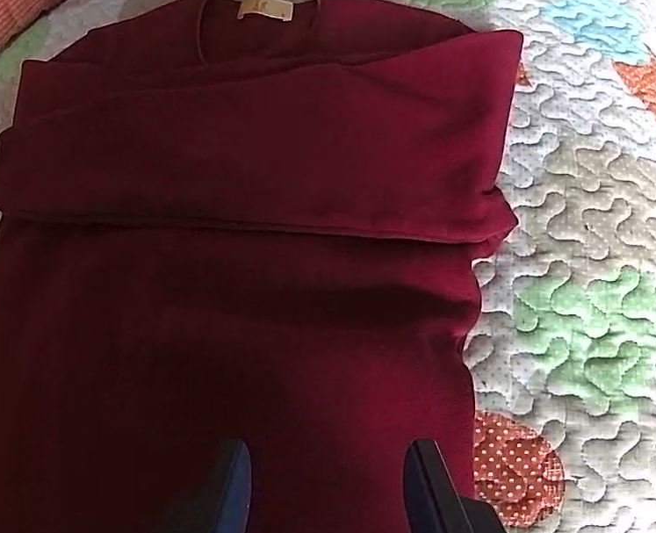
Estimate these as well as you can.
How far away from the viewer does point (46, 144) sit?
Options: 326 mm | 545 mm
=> 326 mm
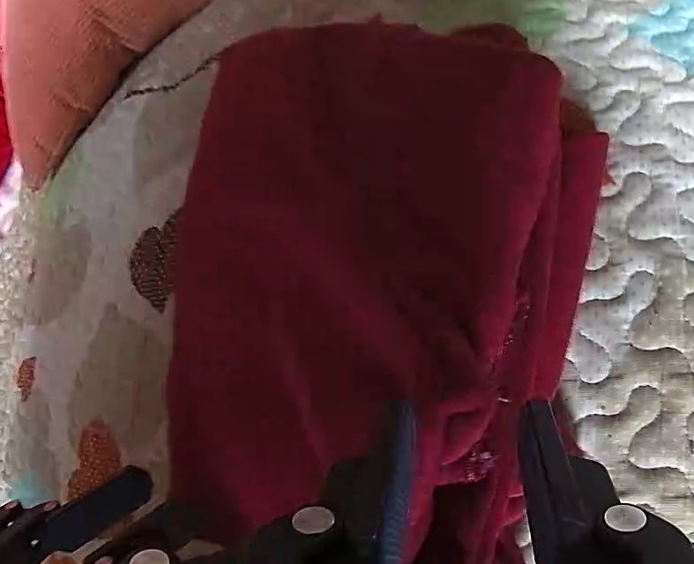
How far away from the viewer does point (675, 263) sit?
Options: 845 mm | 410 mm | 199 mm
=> 199 mm
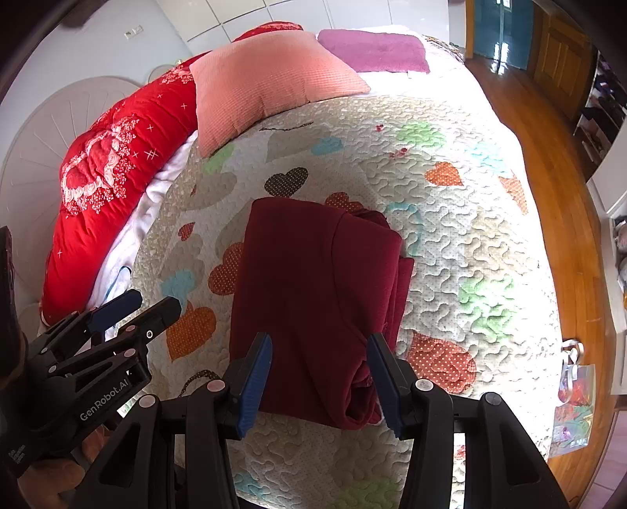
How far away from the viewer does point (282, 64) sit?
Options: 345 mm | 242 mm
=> 345 mm
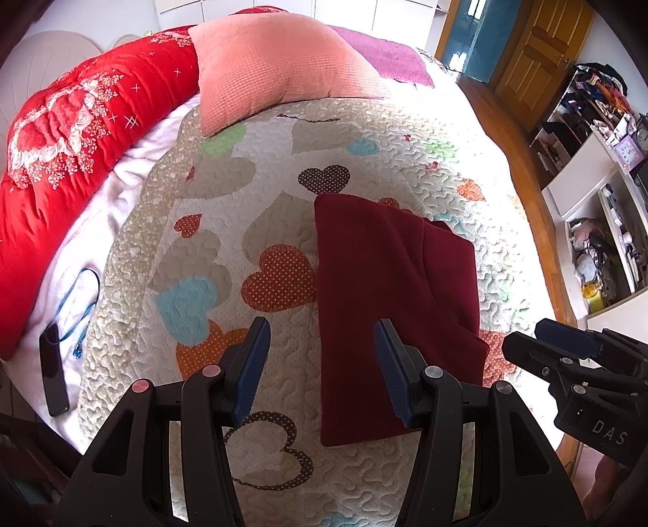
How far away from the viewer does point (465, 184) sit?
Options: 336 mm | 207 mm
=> 336 mm
